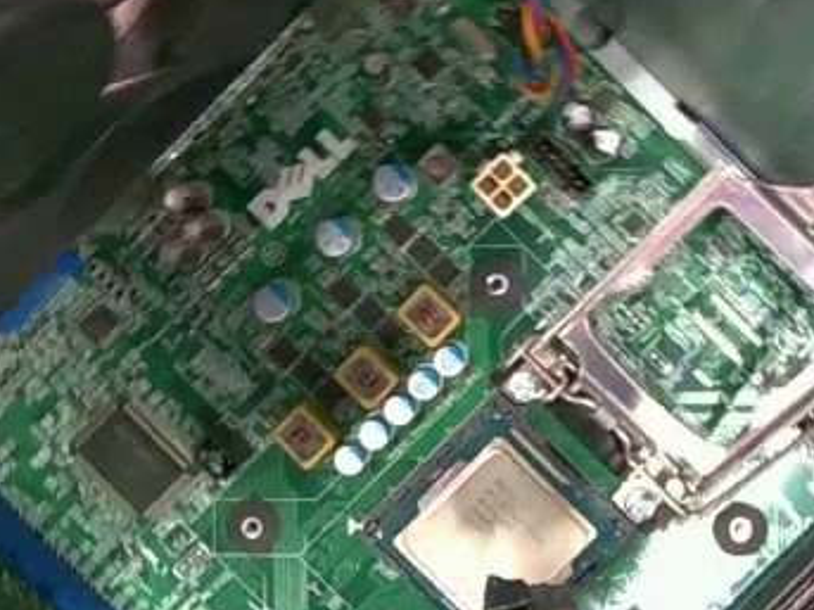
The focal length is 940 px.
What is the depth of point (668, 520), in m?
0.20
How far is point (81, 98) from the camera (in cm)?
11.8
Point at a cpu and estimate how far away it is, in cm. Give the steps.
Pixel: (494, 516)
Edges: (439, 592), (550, 482)
Apparent span = √((550 - 439)² + (592 - 482)²) = 156 px
Real span ≈ 3.4 cm
Distance from the camera = focal length × real span / apparent span = 940 × 3.4 / 156 = 20.5 cm
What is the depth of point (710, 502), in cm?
20.4
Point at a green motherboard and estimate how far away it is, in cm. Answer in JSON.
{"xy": [247, 530], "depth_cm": 20.5}
